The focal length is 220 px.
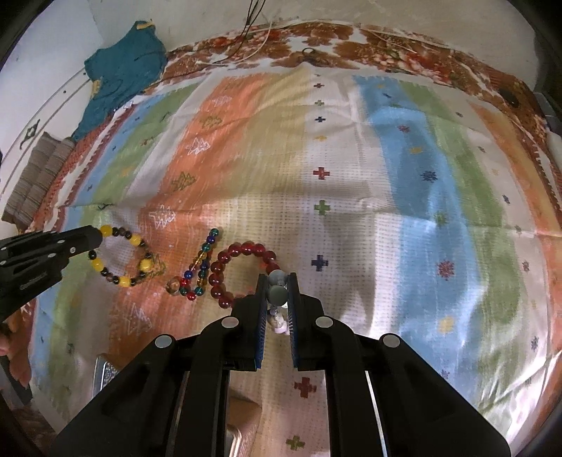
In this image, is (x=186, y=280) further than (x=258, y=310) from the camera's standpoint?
Yes

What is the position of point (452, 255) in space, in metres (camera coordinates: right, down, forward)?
(0.186, 0.028, 0.178)

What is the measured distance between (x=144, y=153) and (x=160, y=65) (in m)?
0.567

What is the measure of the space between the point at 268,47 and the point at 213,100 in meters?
0.339

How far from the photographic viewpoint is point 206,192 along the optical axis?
0.256 metres

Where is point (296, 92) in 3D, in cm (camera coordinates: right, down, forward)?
(2.9, -25.5, 34.1)

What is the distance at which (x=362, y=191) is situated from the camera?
0.734 ft

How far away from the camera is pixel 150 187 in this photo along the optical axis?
11.02 inches

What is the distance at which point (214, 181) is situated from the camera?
0.864 feet

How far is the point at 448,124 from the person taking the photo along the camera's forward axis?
11.02 inches

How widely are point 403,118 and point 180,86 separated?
1.827 ft

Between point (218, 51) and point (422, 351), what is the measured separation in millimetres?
886

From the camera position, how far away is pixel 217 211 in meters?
0.232

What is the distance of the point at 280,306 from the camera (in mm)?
116

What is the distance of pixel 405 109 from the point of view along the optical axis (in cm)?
30.0

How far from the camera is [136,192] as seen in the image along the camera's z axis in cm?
27.8

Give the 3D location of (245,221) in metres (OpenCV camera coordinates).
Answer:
(-0.038, -0.009, 0.229)

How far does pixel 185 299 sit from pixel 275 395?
0.427 feet

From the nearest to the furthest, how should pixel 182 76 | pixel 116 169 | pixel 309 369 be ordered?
pixel 309 369, pixel 116 169, pixel 182 76

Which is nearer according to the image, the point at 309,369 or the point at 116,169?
the point at 309,369

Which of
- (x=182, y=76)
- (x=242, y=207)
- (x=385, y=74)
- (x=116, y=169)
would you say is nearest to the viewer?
(x=242, y=207)

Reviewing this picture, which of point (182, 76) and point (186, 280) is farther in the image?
point (182, 76)

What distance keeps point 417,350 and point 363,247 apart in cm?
11.6
